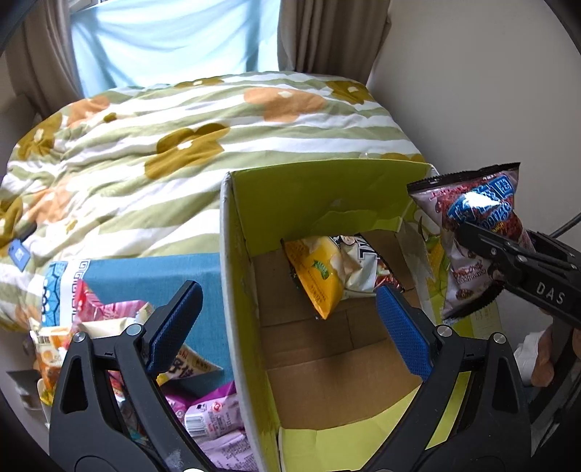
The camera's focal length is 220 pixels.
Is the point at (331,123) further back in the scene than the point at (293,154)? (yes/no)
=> Yes
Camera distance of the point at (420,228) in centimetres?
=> 25 centimetres
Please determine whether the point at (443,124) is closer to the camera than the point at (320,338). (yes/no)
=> No
